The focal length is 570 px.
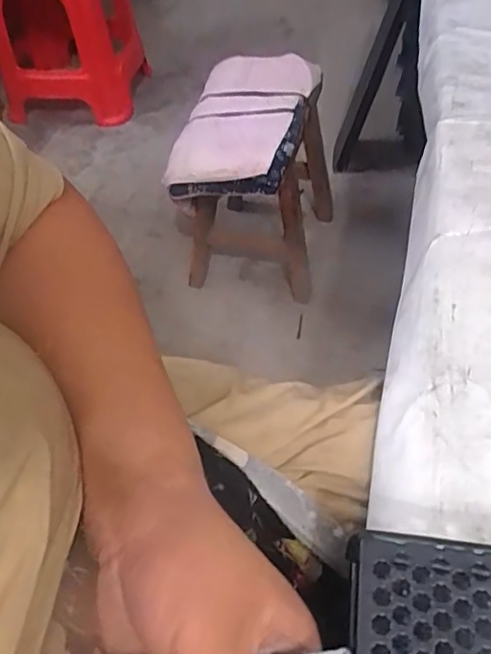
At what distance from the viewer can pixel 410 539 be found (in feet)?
0.896

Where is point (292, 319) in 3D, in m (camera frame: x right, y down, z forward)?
(0.098, -0.015, 1.173)

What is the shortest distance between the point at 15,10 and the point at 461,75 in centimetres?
138.7

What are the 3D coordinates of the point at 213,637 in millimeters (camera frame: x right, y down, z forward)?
(-12, 113, 204)

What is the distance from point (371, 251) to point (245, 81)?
1.622 feet

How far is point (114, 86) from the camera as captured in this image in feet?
4.880

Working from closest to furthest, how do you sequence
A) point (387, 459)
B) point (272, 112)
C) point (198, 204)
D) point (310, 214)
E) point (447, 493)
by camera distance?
1. point (447, 493)
2. point (387, 459)
3. point (272, 112)
4. point (198, 204)
5. point (310, 214)

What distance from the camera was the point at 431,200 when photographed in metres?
0.564

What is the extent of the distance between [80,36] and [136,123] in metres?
0.254

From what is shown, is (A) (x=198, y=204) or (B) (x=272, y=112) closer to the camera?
(B) (x=272, y=112)

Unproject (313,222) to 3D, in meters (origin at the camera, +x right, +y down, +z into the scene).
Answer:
(0.156, -0.239, 1.307)

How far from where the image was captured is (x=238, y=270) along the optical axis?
3.980 ft

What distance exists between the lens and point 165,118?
1.586m

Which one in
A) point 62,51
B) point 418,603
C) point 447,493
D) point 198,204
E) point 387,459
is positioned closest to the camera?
point 418,603

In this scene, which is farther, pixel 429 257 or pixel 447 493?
pixel 429 257

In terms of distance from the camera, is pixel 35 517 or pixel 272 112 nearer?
pixel 35 517

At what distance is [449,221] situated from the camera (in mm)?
526

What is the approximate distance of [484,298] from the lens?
1.524 feet

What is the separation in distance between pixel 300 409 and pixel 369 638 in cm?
20.5

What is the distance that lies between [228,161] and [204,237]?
8.27 inches

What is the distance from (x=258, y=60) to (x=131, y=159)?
577mm

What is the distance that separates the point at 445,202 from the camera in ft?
1.805

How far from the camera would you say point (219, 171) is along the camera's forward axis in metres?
0.899
